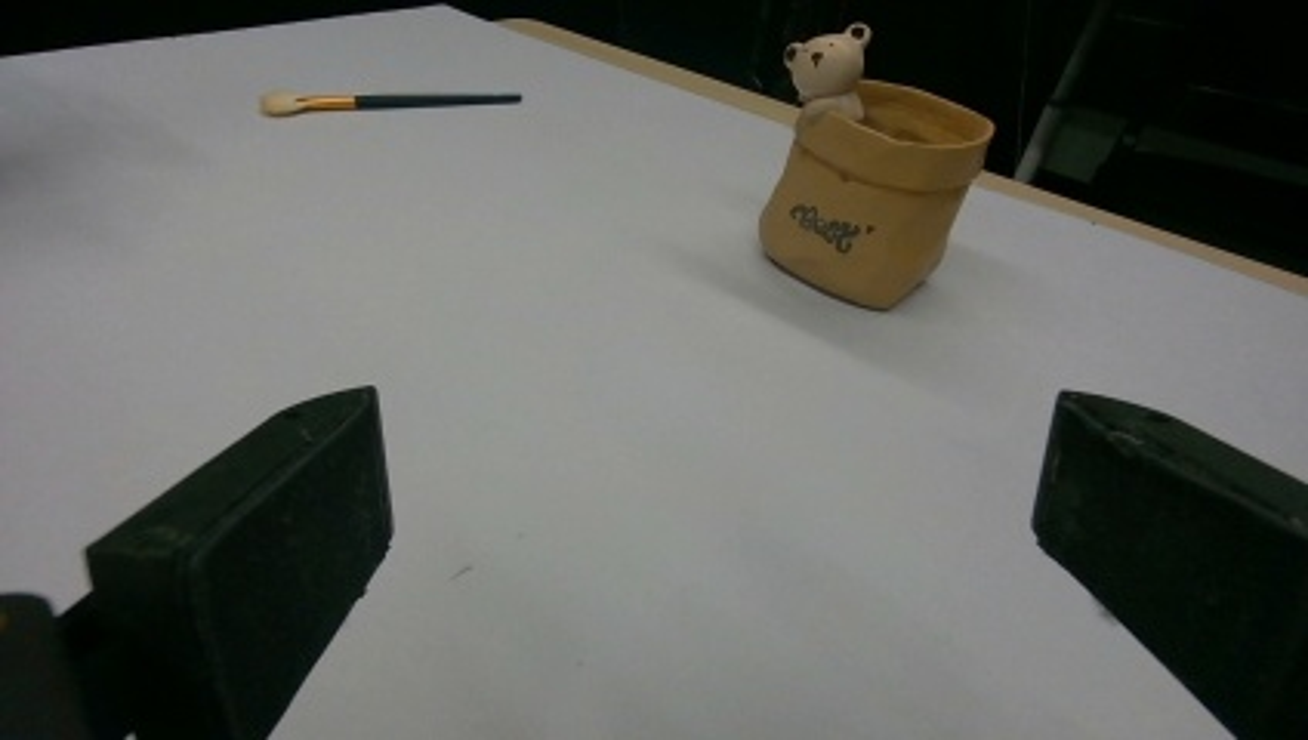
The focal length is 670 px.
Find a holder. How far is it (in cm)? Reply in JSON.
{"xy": [874, 186], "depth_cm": 26.6}
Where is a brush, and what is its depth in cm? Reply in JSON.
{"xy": [384, 103], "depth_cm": 43.8}
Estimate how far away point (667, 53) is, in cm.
162.0
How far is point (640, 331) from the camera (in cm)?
27.5
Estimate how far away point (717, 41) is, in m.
1.613
